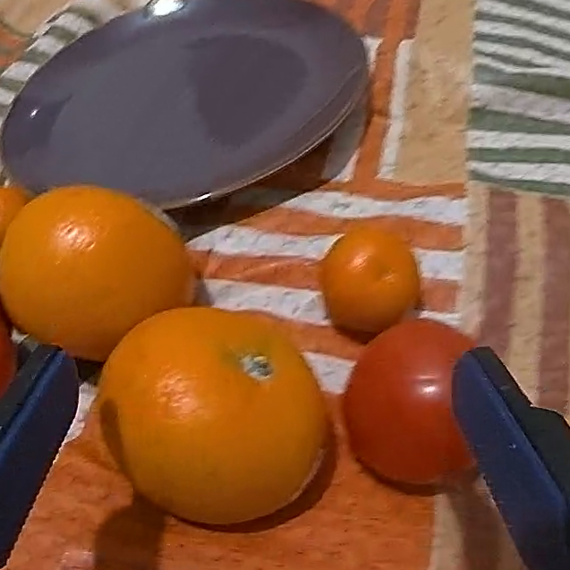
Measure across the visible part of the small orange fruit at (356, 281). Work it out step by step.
Real size ≈ 3.3 cm
Endpoints: (321, 291), (417, 265)
Size in pixels = √((417 − 321)² + (291 − 265)²) = 99 px
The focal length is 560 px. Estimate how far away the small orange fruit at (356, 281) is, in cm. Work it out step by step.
Distance from the camera = focal length × real size / size in pixels = 560 × 3.3 / 99 = 18.7 cm
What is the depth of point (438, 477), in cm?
13.8
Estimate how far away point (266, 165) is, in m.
0.216
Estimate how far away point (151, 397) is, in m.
0.127
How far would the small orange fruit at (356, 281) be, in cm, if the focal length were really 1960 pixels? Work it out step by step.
Distance from the camera = focal length × real size / size in pixels = 1960 × 3.3 / 99 = 65.3 cm
